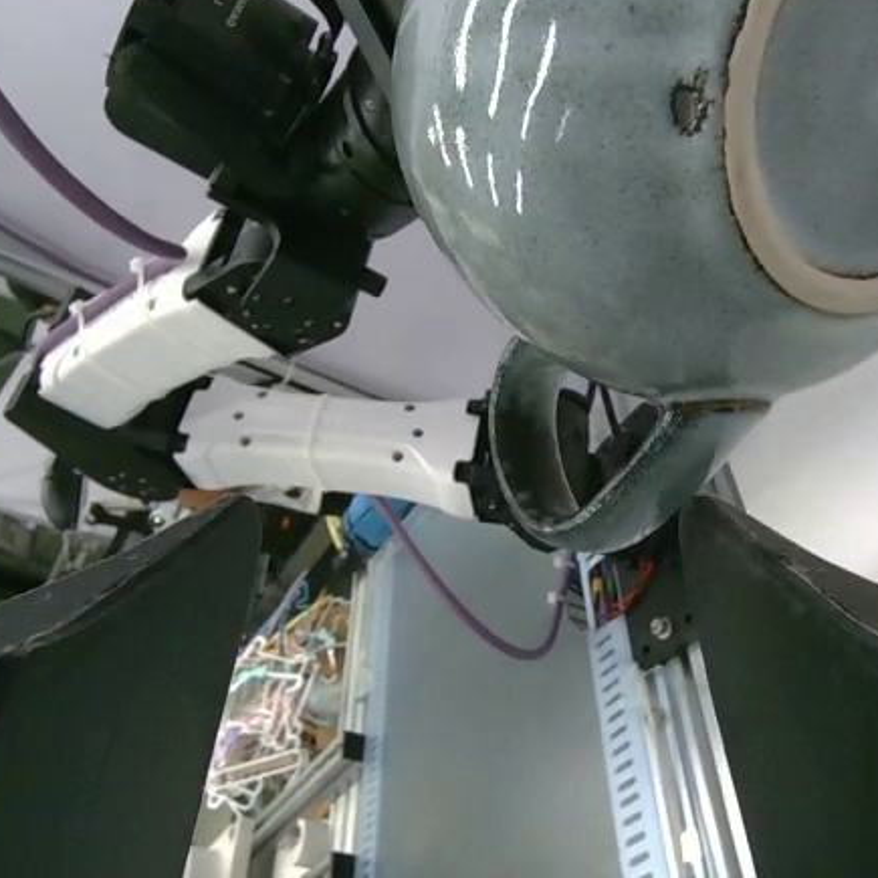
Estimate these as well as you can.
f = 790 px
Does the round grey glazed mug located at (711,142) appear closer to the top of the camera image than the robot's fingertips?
Yes.

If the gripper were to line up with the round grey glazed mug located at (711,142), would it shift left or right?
Right, judging by the image.

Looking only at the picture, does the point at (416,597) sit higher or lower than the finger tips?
In the picture, the point at (416,597) appears lower than the finger tips.

